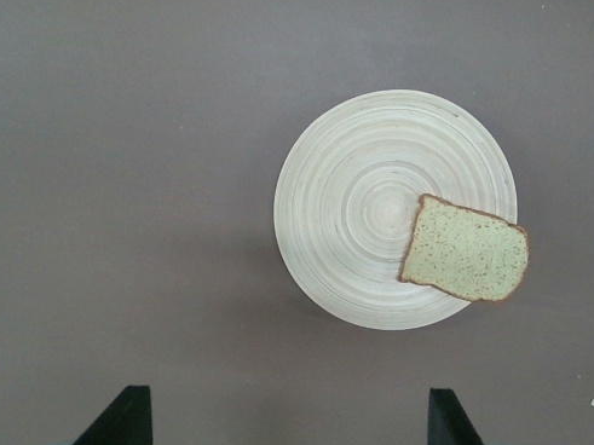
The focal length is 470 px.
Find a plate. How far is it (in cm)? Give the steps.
Pixel: (386, 148)
Endpoints: (329, 312), (451, 103)
Span in pixels = √((451 − 329)² + (312 − 103)²) = 242 px
Real span ≈ 29.8 cm
Distance from the camera = focal length × real span ÷ span in pixels = 470 × 29.8 ÷ 242 = 57.9 cm
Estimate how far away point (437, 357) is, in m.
0.64
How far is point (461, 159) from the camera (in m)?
0.57
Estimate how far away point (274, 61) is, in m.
0.59
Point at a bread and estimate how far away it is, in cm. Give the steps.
Pixel: (467, 252)
Endpoints: (411, 236), (525, 270)
Span in pixels = √((525 − 411)² + (270 − 236)²) = 119 px
Real span ≈ 13.8 cm
Distance from the camera = focal length × real span ÷ span in pixels = 470 × 13.8 ÷ 119 = 54.5 cm
